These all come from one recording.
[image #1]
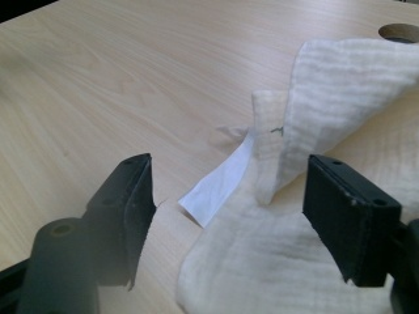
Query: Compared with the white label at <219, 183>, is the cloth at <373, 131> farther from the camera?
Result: No.
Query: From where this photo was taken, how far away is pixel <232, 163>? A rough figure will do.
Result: 23 cm.
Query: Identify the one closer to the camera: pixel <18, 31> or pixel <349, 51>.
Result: Pixel <349, 51>.
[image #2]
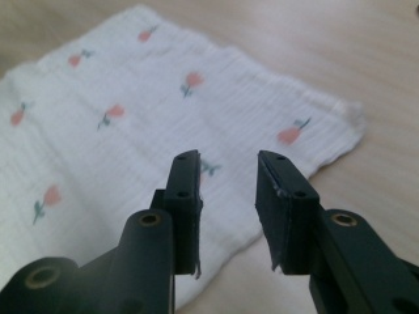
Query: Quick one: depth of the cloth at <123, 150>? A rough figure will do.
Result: 22 cm.
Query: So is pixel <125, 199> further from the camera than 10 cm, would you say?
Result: Yes.
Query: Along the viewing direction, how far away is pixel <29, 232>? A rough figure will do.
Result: 19 cm.
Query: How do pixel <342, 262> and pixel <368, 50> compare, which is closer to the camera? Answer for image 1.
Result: Pixel <342, 262>.
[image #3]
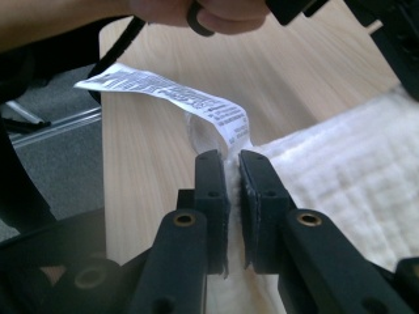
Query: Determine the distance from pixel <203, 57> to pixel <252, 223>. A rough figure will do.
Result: 24 cm.
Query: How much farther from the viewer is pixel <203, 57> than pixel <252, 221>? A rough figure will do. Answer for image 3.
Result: 20 cm.
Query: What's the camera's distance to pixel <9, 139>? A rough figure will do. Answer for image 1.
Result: 28 cm.
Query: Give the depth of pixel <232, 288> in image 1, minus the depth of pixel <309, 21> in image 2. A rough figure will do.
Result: -12 cm.
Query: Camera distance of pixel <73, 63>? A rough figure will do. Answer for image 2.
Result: 30 cm.
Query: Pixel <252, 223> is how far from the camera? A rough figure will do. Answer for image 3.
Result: 8 cm.
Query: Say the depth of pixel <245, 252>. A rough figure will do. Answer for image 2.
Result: 17 cm.
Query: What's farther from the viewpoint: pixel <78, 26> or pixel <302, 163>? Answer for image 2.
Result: Pixel <78, 26>.
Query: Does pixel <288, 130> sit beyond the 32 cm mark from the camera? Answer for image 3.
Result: No.
